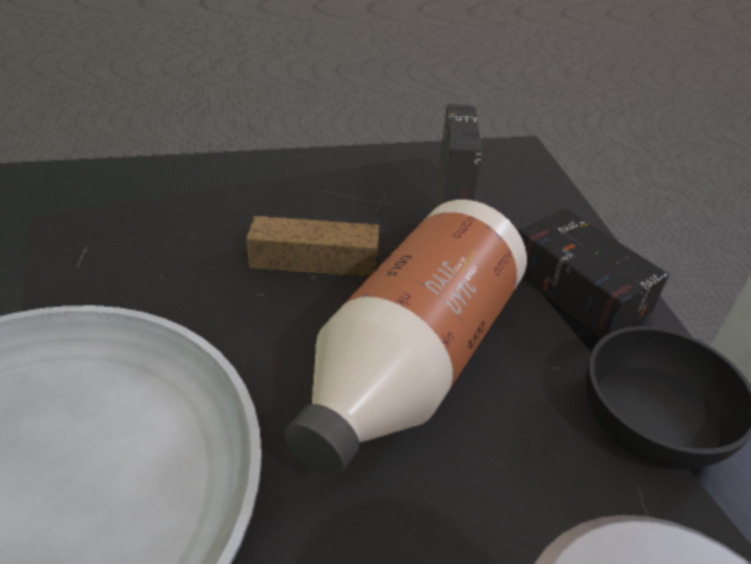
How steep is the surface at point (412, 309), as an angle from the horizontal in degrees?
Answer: 14
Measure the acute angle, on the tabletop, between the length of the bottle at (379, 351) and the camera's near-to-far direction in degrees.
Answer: 28
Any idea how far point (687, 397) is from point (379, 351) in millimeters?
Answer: 178
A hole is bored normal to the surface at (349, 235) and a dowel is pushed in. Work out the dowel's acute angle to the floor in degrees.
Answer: 90
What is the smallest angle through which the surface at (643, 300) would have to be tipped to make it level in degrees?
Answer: 90
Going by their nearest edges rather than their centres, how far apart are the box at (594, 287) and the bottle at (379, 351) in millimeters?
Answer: 26
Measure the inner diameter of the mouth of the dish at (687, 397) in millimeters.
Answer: 75
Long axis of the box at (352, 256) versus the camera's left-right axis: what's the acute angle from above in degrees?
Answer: 3
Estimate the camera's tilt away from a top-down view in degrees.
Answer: 49
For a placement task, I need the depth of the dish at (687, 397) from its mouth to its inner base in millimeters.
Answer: 23
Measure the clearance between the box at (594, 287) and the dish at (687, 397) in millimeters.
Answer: 15
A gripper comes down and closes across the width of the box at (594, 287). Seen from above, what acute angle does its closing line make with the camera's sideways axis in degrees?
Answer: 38
